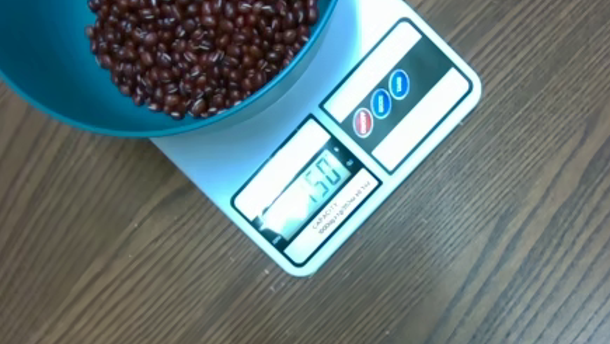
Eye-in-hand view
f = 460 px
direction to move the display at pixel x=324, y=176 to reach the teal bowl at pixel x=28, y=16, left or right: left
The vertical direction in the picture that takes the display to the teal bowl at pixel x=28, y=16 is up.
